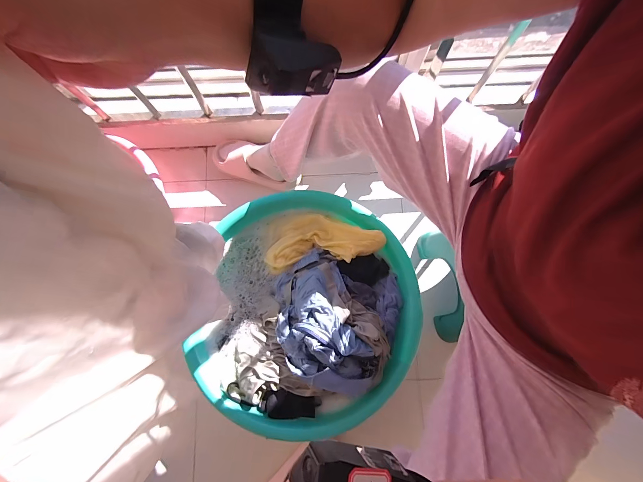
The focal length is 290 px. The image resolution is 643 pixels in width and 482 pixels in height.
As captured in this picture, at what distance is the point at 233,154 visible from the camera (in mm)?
820

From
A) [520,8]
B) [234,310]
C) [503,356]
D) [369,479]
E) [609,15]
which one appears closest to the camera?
[369,479]

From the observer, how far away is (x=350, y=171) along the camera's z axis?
886 millimetres

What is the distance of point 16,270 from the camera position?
146 mm

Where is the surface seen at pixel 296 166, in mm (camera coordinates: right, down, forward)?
(-62, -184, 714)

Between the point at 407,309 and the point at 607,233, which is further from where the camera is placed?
the point at 407,309

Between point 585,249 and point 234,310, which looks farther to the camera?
point 234,310

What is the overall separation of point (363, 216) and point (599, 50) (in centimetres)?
50.2

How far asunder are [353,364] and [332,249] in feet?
0.827

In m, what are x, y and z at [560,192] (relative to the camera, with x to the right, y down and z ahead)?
(0.173, -0.035, 0.208)

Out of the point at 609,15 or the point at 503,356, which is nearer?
the point at 609,15

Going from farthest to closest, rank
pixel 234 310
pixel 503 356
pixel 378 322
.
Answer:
pixel 234 310 > pixel 378 322 > pixel 503 356

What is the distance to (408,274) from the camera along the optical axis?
0.666 m

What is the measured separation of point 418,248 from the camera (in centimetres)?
84.6

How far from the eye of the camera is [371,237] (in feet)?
2.117

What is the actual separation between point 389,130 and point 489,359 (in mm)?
385

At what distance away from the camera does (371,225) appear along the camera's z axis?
26.63 inches

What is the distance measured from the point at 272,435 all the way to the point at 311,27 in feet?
2.234

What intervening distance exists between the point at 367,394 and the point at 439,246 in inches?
15.60

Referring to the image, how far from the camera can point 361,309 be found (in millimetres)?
617

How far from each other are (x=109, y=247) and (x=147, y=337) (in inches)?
3.82

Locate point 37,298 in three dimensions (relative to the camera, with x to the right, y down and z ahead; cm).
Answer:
(-15.1, 3.1, 15.3)

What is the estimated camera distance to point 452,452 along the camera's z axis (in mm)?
382
